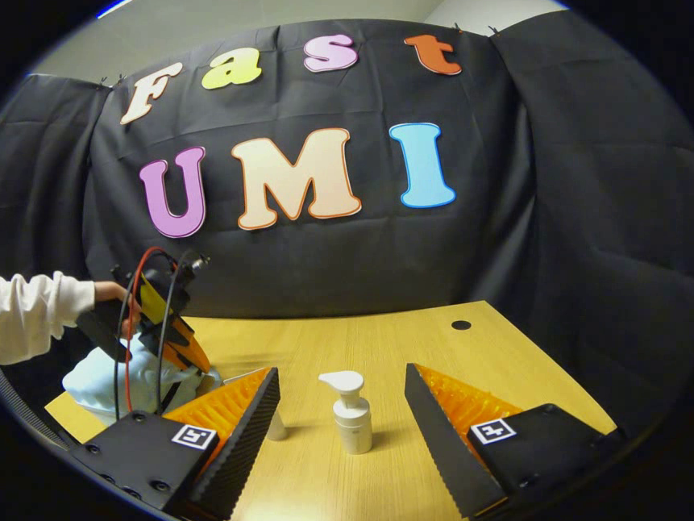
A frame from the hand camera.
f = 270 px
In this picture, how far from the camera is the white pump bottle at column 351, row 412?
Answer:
around 25.5 cm
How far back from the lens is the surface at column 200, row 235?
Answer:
around 74.6 cm
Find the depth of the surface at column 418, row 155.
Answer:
around 70.3 cm
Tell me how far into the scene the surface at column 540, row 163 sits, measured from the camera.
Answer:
around 63.5 cm
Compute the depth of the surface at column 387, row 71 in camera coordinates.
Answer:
around 65.1 cm
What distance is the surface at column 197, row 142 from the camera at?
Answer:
around 68.0 cm
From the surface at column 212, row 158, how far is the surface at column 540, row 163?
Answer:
around 110.8 cm
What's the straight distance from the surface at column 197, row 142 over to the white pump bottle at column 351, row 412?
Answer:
around 94.0 cm
